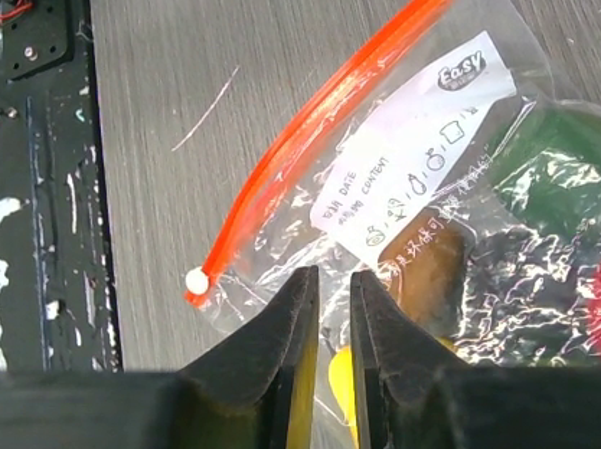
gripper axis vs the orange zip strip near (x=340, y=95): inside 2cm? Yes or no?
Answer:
No
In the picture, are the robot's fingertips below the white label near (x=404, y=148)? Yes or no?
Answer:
Yes
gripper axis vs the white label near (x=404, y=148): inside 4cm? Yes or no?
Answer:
No
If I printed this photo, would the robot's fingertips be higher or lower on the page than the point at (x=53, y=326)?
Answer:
Higher
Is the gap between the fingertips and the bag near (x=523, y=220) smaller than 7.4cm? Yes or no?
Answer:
No
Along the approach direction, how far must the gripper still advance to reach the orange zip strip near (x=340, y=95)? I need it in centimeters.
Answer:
13.9cm
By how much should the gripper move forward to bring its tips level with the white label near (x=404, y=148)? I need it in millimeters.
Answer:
134mm
